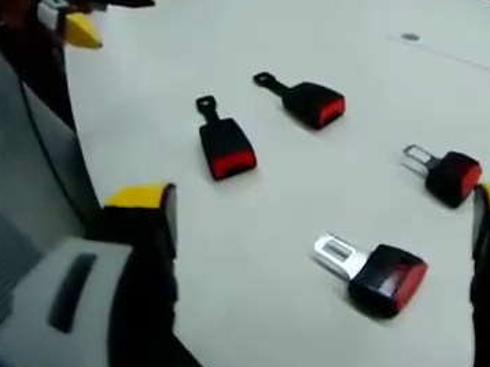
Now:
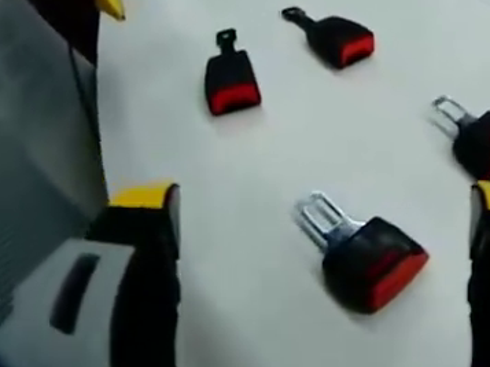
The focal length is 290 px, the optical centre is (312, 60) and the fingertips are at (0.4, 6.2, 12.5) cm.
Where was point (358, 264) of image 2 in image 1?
[376, 281]
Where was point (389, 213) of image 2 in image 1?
[389, 240]
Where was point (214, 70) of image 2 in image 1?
[208, 139]
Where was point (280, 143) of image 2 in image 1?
[282, 198]
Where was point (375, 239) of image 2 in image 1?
[385, 260]
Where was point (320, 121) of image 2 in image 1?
[311, 176]
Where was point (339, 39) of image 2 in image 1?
[317, 103]
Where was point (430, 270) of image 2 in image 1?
[428, 278]
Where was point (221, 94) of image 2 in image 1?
[221, 161]
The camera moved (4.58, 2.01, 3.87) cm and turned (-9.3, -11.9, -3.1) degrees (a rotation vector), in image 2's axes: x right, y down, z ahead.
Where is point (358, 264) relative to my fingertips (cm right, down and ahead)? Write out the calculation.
In image 1: (376, 281)
Lens distortion: too large to triangulate
Depth by eye ≈ 12.4 cm
Right of the camera ≈ 2.4 cm
Down from the camera ≈ 10.8 cm
From the fingertips = (right, down, depth) - fingertips = (2.4, 10.8, 12.4) - (0.4, 6.2, 12.5) = (2.0, 4.6, -0.1) cm
Between the fingers? no
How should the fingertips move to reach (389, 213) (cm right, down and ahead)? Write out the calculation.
In image 1: (389, 240)
Lens distortion: too large to triangulate
Depth by eye ≈ 17.2 cm
Right of the camera ≈ 5.2 cm
Down from the camera ≈ 10.4 cm
From the fingertips = (right, down, depth) - fingertips = (5.2, 10.4, 17.2) - (0.4, 6.2, 12.5) = (4.8, 4.2, 4.7) cm
Between the fingers? no
